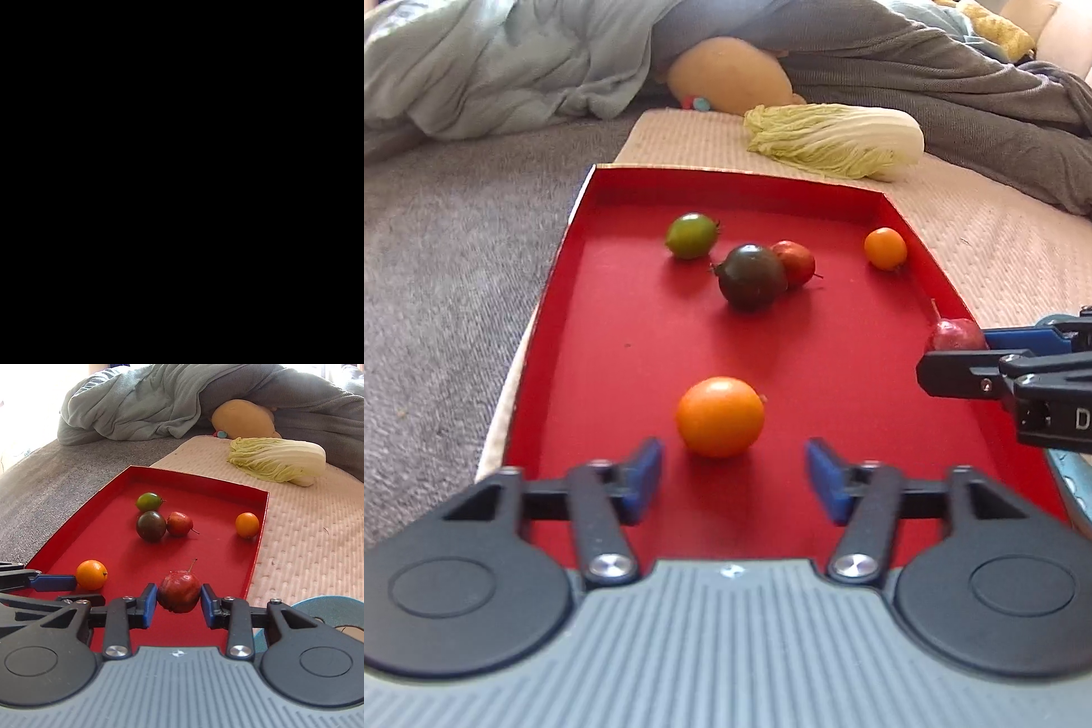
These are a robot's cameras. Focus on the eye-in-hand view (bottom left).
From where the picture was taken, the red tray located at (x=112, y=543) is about 27.0 centimetres away.
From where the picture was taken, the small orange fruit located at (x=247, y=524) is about 24.7 centimetres away.
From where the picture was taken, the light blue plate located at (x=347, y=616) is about 15.6 centimetres away.
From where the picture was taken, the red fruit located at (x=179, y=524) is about 25.5 centimetres away.
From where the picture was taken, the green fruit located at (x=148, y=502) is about 29.1 centimetres away.
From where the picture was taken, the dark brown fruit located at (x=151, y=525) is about 24.9 centimetres away.
